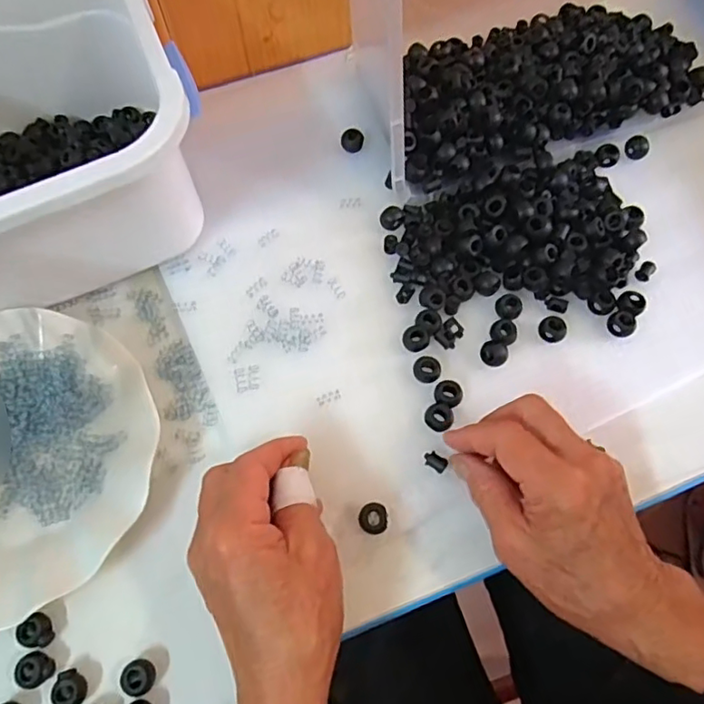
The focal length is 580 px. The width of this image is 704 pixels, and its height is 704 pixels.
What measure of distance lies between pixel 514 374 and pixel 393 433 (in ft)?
0.297

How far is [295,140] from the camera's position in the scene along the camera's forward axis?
0.456 meters

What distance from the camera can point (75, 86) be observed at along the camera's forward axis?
1.438ft

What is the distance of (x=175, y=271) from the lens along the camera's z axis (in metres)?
0.420

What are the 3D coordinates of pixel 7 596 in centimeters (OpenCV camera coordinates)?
(-19.5, 13.8, 32.7)

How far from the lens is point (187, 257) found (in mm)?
421

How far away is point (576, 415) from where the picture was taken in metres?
0.376

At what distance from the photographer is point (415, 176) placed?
421 millimetres

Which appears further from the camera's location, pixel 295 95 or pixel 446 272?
pixel 295 95

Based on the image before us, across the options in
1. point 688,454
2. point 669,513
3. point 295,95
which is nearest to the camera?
point 688,454

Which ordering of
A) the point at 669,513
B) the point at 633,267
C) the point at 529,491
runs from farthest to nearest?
1. the point at 669,513
2. the point at 633,267
3. the point at 529,491

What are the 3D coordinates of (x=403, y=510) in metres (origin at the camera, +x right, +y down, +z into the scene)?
(0.031, 0.096, 0.352)

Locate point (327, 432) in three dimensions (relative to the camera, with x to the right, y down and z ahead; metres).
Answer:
(-0.016, 0.051, 0.367)

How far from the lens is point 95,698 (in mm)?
317

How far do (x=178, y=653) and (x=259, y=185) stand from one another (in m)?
0.320

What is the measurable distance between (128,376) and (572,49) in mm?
423

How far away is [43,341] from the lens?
1.265 ft

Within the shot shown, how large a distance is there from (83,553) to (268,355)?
0.161 metres

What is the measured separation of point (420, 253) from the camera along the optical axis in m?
0.416

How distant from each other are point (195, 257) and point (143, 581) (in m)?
0.220

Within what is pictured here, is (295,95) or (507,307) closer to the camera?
(507,307)

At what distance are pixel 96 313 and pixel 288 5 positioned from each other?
292 mm

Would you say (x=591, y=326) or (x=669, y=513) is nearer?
(x=591, y=326)
